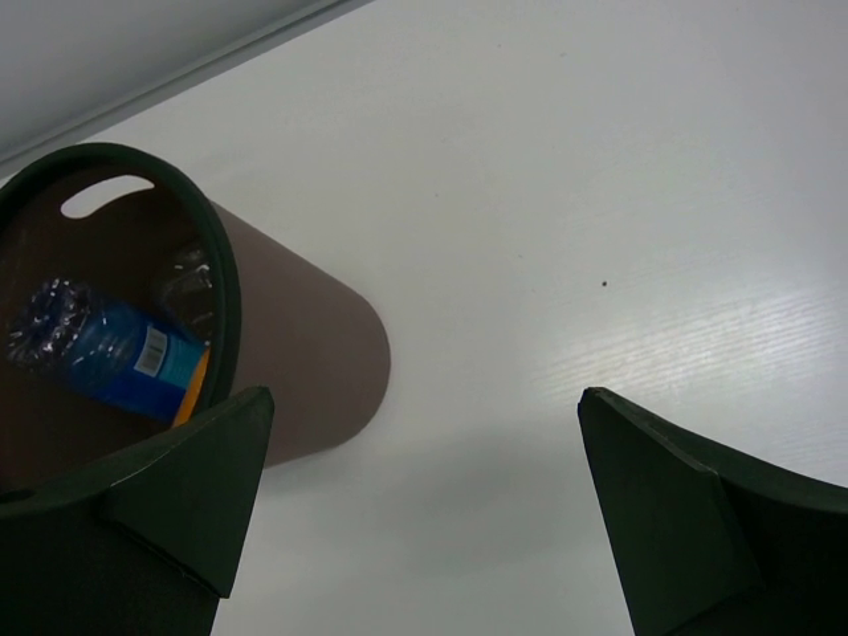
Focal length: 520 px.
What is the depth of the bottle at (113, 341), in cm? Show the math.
Actual size ~ 6.0 cm
Opposite edges: (90, 396), (129, 305)
Apparent size = sqrt((129 - 90)**2 + (396 - 305)**2) = 99 px
Depth = focal length * actual size / apparent size = 520 * 6.0 / 99 = 31.5 cm
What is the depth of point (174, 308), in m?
0.342
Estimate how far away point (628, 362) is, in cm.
40.4
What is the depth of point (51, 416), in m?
0.292
